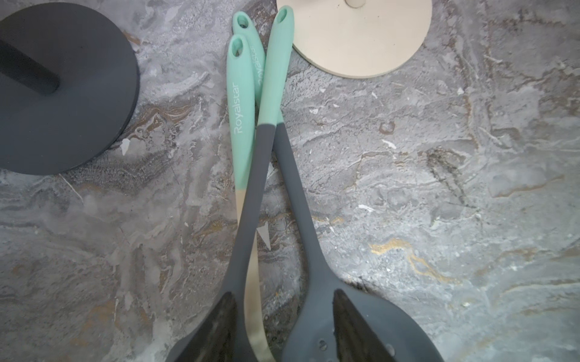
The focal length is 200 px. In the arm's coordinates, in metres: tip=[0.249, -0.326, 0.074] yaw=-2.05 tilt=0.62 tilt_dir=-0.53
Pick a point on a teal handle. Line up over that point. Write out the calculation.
Teal handle: at (238, 69)
Spot straight below the gripper: (282, 268)
Offset right in the picture ≈ -0.032 m
Offset up in the picture ≈ 0.135 m
Picture right, in the arm's axes = (cos(yaw), sin(yaw)) = (cos(-2.05), sin(-2.05)) = (-0.461, -0.887)
Picture up, in the arm's axes = (-sin(yaw), cos(yaw)) = (0.887, -0.461)
Move = offset right · picture right + offset up · picture up = -0.032 · (-0.461, -0.887) + 0.135 · (0.887, -0.461) = (0.134, -0.034) m
New position = tip + move = (0.249, -0.326) + (0.134, -0.034) = (0.383, -0.360) m
Distance to move = √(0.134² + (-0.034)²) = 0.138 m
Lined up before the move (within 0.02 m)? 0.138 ≥ 0.02, so no
